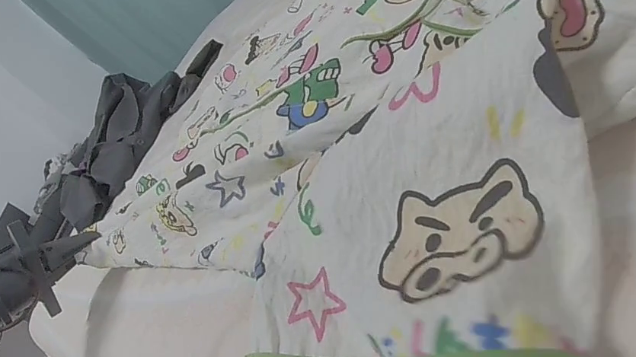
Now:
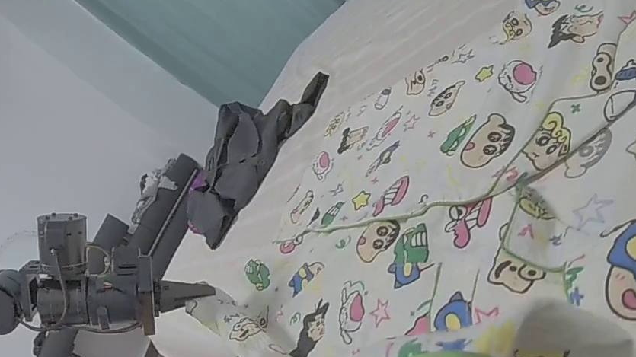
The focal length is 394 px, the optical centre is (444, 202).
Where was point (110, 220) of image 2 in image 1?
[10, 209]
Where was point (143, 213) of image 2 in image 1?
[45, 202]
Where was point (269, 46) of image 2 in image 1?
[184, 22]
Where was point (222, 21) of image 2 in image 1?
out of view
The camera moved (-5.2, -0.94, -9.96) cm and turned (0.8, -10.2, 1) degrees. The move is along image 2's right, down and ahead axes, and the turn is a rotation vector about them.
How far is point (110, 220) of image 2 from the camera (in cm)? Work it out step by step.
In image 1: (10, 209)
Lens distortion: too large to triangulate
Estimated depth ≈ 206.1 cm
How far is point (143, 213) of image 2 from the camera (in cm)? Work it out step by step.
In image 1: (45, 202)
Lens distortion: too large to triangulate
Estimated depth ≈ 224.2 cm
